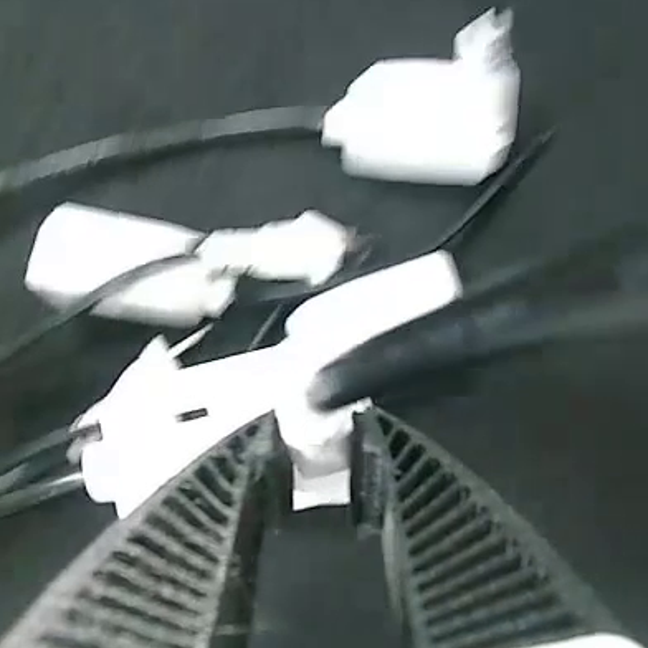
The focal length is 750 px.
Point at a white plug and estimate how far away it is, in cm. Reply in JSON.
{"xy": [433, 121], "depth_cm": 24.6}
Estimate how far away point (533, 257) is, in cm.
25.4
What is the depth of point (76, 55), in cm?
26.8
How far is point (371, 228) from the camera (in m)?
0.26
